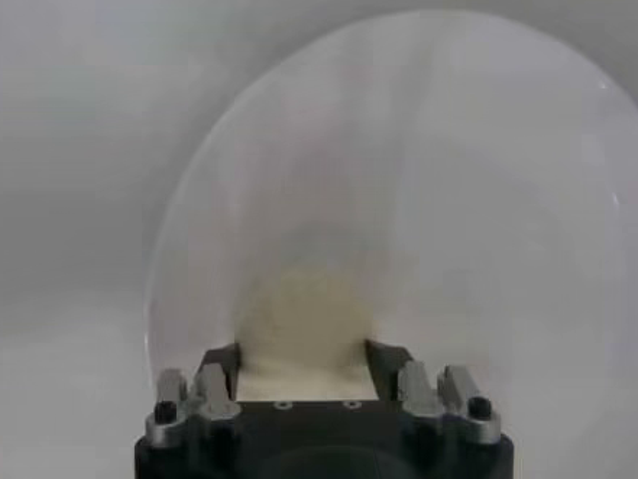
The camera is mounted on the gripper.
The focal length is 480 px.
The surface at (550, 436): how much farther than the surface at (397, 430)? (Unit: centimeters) 14.5cm
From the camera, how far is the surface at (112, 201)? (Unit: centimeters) 22.4cm
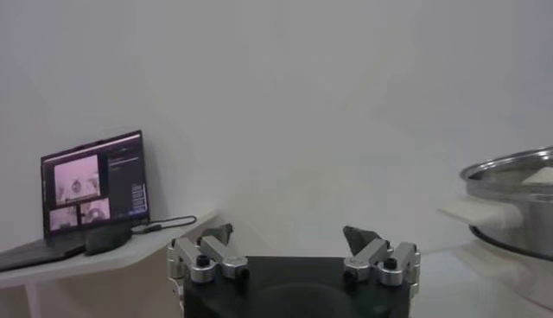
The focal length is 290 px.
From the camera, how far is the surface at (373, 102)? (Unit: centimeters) 69.3cm
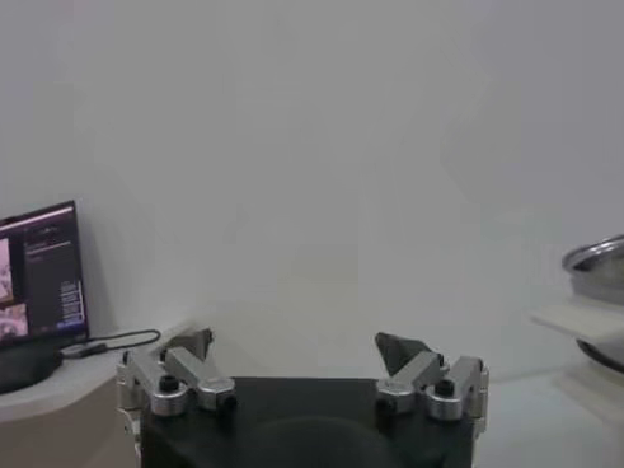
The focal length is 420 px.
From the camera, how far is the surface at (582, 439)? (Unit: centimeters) 50.2cm
